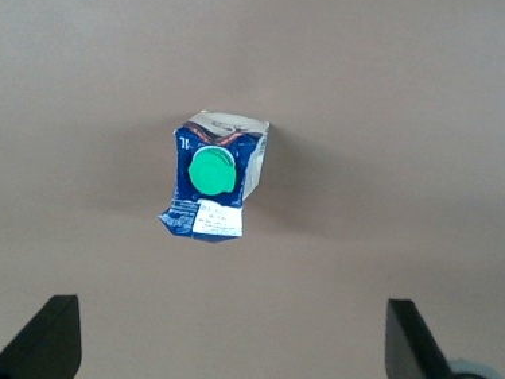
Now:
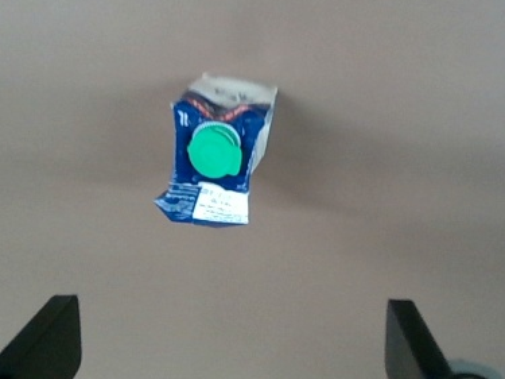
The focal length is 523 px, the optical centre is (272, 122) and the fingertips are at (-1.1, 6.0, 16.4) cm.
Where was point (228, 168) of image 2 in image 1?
[224, 185]
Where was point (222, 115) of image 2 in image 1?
[219, 141]
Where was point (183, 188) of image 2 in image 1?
[184, 204]
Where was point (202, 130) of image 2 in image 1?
[201, 152]
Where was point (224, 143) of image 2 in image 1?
[220, 163]
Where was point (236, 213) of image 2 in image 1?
[231, 227]
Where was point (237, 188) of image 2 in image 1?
[232, 204]
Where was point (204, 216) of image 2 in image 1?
[202, 229]
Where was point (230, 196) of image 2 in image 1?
[226, 211]
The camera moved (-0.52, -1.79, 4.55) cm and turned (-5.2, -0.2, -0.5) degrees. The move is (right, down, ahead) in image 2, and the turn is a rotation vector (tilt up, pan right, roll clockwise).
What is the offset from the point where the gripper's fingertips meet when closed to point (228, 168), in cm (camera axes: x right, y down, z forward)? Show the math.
Match in image 1: (224, 185)
Lens distortion: small
With the camera's turn undone = (224, 185) rotated by (5.2, 0.2, 0.5) degrees = (226, 137)
Parallax in y = 137 - 168 = -31 px
Pixels from centre = 137 - 122 = 15 px
Depth = (focal length * move down - pixels from centre * move ahead) / parallax = (523 * (-1.79) - 15 * 4.55) / (-31) = (-936.17 - 68.25) / (-31) = -1004.42 / (-31) = 32.4 cm
Right of the camera = (x - centre x) * depth / focal length = (228 - 272) * 32.4 / 523 = -2.7 cm
Down from the camera = (y - centre y) * depth / focal length = (168 - 122) * 32.4 / 523 = 2.8 cm
From the fingertips = (right, down, depth) - fingertips = (-2.7, 2.8, 32.4) - (-1.1, 6.0, 16.4) = (-1.6, -3.2, 16.0) cm
Would the fingertips close on that exact spot? no
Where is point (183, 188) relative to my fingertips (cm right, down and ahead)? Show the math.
Match in image 1: (184, 204)
Lens distortion: small
With the camera's turn undone = (184, 204) rotated by (5.2, 0.2, 0.5) degrees = (186, 155)
Parallax in y = 155 - 188 = -33 px
Pixels from centre = 155 - 122 = 33 px
Depth = (focal length * move down - pixels from centre * move ahead) / parallax = (523 * (-1.79) - 33 * 4.55) / (-33) = (-936.17 - 150.15) / (-33) = -1086.32 / (-33) = 32.9 cm
Right of the camera = (x - centre x) * depth / focal length = (183 - 272) * 32.9 / 523 = -5.6 cm
Down from the camera = (y - centre y) * depth / focal length = (188 - 122) * 32.9 / 523 = 4.2 cm
From the fingertips = (right, down, depth) - fingertips = (-5.6, 4.2, 32.9) - (-1.1, 6.0, 16.4) = (-4.5, -1.8, 16.5) cm
Would the fingertips close on that exact spot? no
